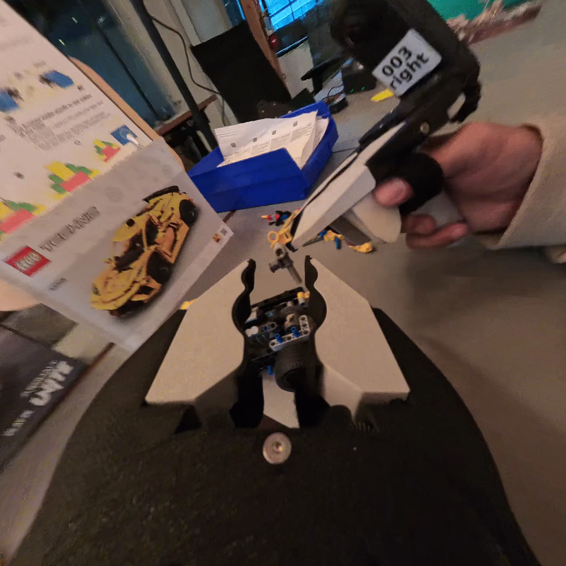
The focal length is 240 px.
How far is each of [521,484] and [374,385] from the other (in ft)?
0.507

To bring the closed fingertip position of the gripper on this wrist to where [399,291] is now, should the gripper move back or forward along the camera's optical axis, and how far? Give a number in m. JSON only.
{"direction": "forward", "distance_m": 0.091}

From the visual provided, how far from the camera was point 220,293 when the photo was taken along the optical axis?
0.102 m

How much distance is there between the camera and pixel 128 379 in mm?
67

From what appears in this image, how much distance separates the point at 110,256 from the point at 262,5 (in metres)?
6.995

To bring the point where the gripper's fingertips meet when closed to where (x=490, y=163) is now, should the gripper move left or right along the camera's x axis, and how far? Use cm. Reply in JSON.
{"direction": "right", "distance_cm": 13.5}

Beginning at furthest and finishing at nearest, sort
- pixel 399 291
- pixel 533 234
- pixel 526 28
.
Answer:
pixel 526 28
pixel 399 291
pixel 533 234

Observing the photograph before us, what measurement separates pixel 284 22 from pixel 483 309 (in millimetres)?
6897

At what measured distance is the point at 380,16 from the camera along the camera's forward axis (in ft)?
0.498

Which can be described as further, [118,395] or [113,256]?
[113,256]

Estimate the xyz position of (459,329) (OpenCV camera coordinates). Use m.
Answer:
(0.148, 0.039, 0.199)

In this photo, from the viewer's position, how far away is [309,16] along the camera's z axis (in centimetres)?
465.5

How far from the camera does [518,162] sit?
152 millimetres

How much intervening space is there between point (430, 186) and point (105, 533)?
19.8 cm

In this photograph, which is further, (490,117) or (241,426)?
(490,117)

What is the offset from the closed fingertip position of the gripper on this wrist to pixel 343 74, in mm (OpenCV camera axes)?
(206, -693, 651)

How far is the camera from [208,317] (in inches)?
3.50

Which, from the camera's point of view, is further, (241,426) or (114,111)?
(114,111)

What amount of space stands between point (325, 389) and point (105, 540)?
0.177ft

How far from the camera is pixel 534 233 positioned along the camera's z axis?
0.575 feet

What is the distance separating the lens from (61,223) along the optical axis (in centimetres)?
27.6

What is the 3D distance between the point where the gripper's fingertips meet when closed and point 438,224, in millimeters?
136

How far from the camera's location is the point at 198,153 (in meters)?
2.290

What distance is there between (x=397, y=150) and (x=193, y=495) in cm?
17.3

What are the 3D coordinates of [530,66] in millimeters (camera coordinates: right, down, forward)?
(459, -401, 441)

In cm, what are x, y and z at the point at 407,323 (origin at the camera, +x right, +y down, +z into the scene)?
(11.5, 3.7, 21.9)

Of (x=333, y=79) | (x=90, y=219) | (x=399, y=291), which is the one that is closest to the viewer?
(x=399, y=291)
